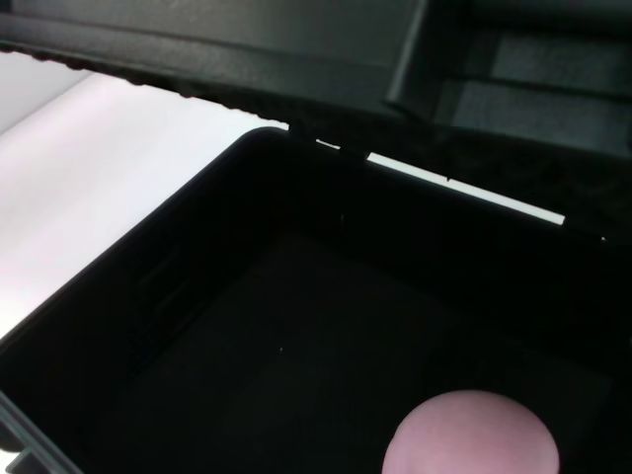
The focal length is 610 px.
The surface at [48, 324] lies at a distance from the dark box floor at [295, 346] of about 129 mm.
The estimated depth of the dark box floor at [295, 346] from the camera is 346 mm.
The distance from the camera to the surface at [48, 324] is 295 mm.
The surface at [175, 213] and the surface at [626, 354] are 233 mm apart.
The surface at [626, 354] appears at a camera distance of 289 mm.
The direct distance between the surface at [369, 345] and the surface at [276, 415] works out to 63 mm.
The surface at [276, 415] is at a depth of 323 mm.
